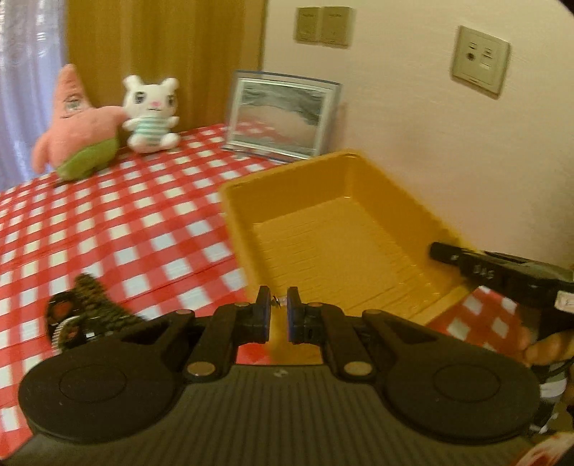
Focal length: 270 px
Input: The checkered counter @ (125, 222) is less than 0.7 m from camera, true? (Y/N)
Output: Y
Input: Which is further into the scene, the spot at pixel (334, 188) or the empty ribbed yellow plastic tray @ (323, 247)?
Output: The spot at pixel (334, 188)
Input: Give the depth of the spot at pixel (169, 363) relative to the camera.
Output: 0.064 m
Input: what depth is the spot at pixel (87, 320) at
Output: 0.193 m
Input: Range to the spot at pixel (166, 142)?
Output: 0.513 m
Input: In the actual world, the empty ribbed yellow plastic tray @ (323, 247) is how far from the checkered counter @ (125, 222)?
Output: 0.286 m
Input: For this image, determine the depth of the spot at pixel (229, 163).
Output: 0.508 m
